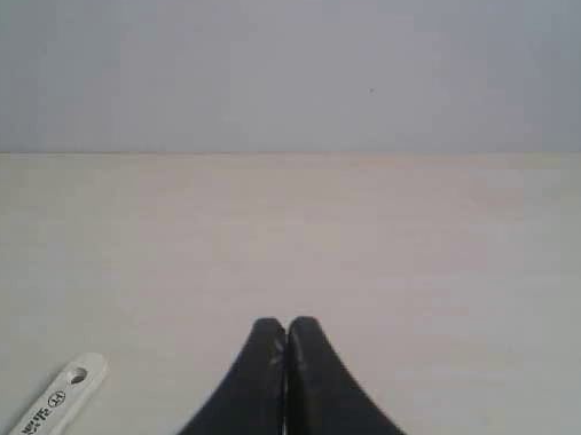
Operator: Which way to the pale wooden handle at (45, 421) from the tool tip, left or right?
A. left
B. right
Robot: A. left
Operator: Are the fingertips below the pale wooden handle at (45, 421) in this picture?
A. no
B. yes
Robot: A. no
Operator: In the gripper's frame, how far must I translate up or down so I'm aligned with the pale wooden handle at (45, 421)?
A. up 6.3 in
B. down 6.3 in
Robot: B. down 6.3 in
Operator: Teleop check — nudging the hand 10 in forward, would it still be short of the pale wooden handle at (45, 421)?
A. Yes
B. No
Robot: B. No
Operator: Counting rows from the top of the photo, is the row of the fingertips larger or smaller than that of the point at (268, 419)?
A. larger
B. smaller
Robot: B. smaller
